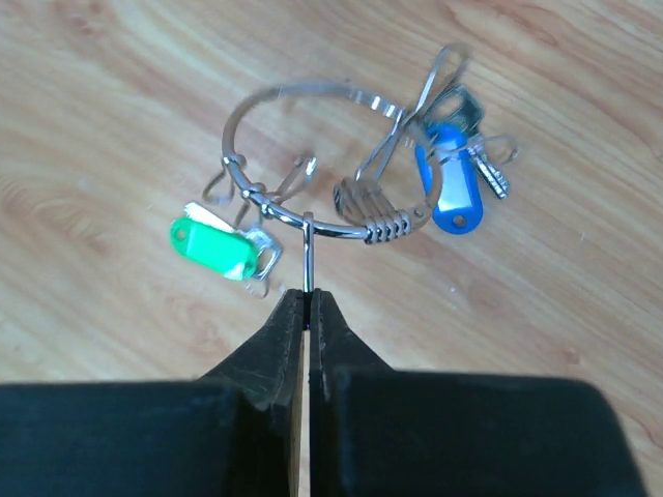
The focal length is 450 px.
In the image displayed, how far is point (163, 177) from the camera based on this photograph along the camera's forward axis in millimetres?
217

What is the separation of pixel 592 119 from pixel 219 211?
0.554ft

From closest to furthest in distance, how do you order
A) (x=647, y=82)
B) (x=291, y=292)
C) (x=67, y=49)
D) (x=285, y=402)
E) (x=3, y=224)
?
(x=285, y=402)
(x=291, y=292)
(x=647, y=82)
(x=67, y=49)
(x=3, y=224)

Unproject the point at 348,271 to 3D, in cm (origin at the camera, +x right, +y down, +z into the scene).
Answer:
(0.8, 1.1, 21.8)

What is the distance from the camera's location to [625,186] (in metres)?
0.192

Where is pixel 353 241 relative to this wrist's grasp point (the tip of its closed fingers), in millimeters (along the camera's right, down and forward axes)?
(25, -20, 64)

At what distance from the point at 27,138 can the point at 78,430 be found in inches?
9.70

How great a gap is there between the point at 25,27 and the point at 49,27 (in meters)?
0.013

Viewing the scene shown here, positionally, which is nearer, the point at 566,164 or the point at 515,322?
the point at 566,164

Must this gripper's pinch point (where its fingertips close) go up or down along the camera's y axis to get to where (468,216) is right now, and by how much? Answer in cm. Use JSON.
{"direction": "up", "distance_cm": 3.0}

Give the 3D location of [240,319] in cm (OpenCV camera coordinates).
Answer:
(-4.8, 3.7, 23.2)

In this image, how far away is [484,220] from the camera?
20.3cm

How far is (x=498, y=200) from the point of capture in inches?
7.86

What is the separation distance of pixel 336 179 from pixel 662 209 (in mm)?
138

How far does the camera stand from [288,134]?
0.667 ft

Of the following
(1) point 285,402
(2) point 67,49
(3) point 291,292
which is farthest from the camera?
(2) point 67,49

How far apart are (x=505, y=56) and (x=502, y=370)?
5.64 inches

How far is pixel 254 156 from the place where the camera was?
0.208m

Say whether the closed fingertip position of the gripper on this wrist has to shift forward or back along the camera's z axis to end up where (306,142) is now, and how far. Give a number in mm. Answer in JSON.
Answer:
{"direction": "forward", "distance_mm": 55}

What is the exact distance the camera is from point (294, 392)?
0.070 metres

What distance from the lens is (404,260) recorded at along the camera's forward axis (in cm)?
21.3

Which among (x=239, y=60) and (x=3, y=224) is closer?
(x=239, y=60)

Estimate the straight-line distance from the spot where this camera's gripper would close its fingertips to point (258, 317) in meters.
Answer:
0.087

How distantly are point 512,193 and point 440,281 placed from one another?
5.0 centimetres

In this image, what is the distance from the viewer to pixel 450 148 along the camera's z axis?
7.30 inches

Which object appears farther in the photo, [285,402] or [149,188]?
[149,188]

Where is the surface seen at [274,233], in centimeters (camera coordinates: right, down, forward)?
(-2.8, -0.7, 21.7)
